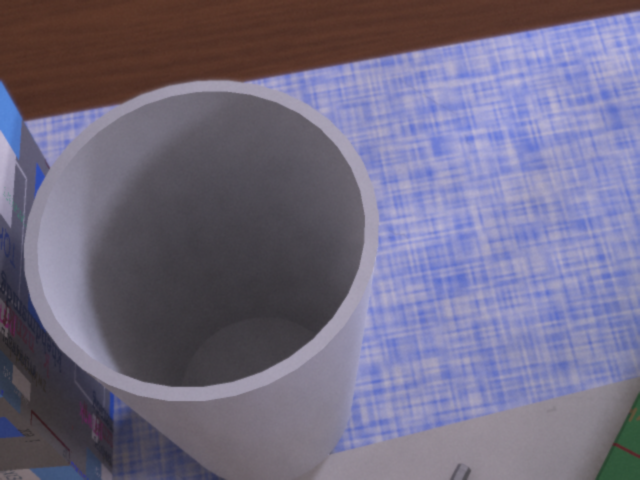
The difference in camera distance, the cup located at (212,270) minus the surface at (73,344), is 8.9 cm.
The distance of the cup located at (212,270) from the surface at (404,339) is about 6.6 cm.
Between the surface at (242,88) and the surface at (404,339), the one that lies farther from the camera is the surface at (404,339).
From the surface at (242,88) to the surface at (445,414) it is 13.0 cm.
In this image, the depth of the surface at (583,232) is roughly 37.3 cm.
